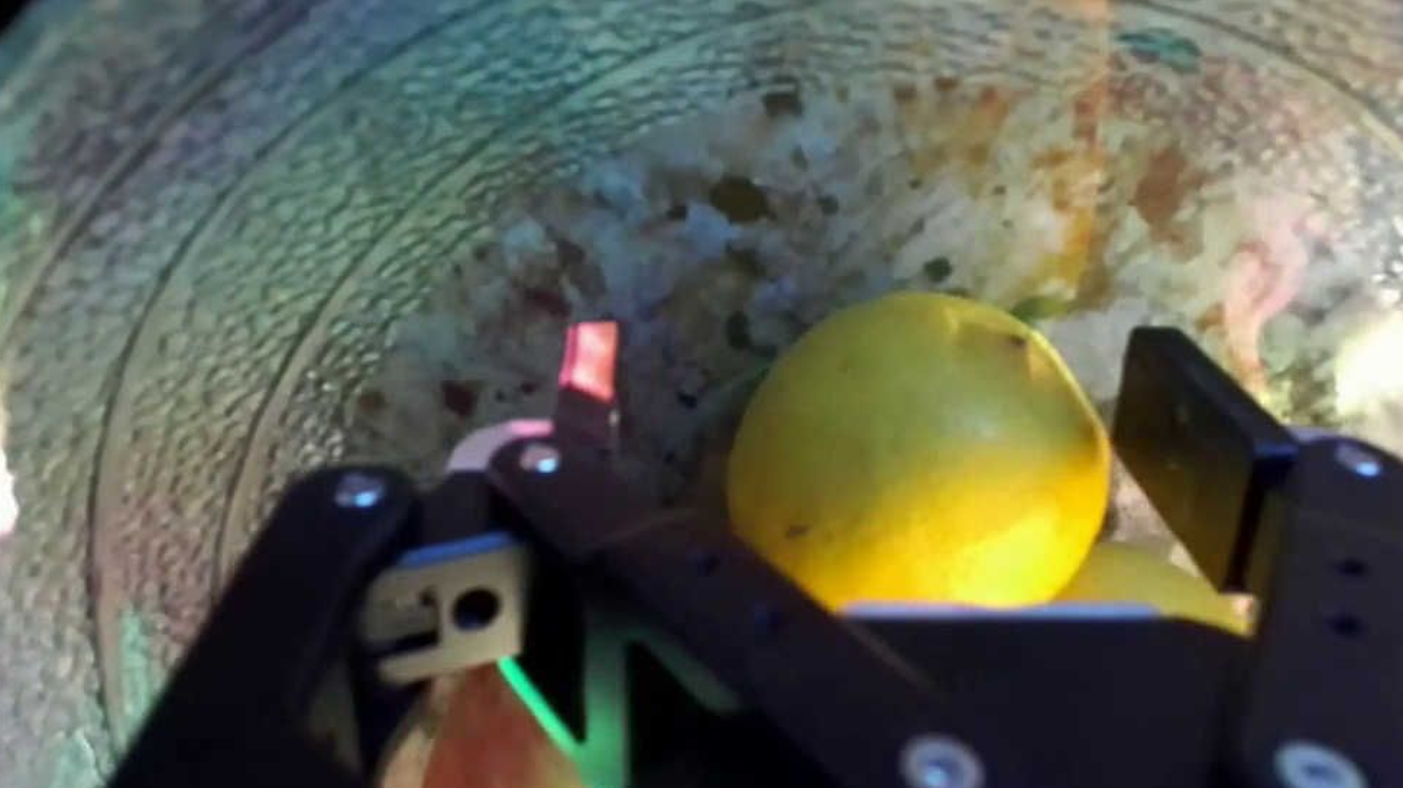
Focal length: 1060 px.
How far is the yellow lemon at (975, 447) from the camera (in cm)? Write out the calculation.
Real size ≈ 5.9 cm
Opposite edges: (730, 453), (1110, 444)
Size in the image = sqrt((1110 - 730)^2 + (453 - 444)^2) = 380 px
Depth = focal length * real size / size in the image = 1060 * 5.9 / 380 = 16.5 cm
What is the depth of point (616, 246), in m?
0.20
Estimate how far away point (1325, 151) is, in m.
0.15
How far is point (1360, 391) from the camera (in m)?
0.21
